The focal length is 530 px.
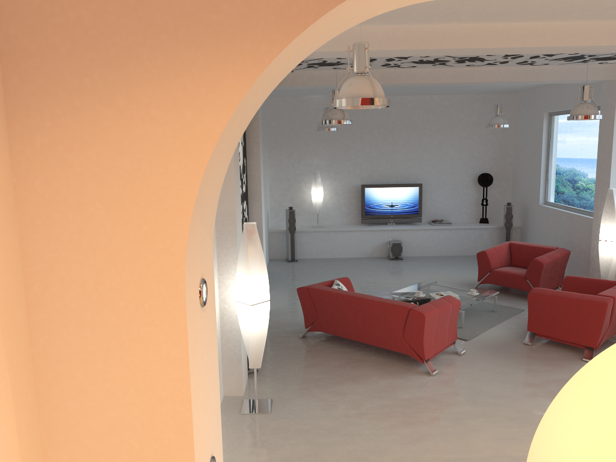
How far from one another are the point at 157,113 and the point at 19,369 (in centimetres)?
88

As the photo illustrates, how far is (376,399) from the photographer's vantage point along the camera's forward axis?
17.1 feet

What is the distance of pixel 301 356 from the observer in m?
6.31

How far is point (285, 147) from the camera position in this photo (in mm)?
11959

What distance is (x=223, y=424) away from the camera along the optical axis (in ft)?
15.7

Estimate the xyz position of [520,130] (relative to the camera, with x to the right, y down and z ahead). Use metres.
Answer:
(4.60, -2.17, 11.54)

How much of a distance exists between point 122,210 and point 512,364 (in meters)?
5.43

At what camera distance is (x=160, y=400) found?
172cm

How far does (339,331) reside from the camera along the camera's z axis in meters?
6.46

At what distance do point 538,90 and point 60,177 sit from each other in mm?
10783

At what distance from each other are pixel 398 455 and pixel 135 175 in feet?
11.6

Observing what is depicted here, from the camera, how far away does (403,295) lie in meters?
7.74

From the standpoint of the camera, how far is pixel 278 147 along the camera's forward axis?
11960 mm

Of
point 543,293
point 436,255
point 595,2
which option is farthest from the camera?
point 436,255

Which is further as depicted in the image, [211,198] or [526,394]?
[526,394]

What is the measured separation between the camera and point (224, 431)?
4.69 m

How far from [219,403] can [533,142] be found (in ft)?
33.8

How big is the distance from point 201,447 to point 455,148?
36.3 ft

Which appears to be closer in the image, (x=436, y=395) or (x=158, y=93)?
(x=158, y=93)

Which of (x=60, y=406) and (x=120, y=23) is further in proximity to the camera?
(x=60, y=406)

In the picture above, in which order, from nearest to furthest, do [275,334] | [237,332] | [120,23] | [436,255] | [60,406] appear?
[120,23] < [60,406] < [237,332] < [275,334] < [436,255]

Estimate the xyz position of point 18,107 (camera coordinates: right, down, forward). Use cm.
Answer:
(-85, -36, 157)

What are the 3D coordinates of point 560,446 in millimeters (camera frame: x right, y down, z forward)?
(988, 840, 2084)
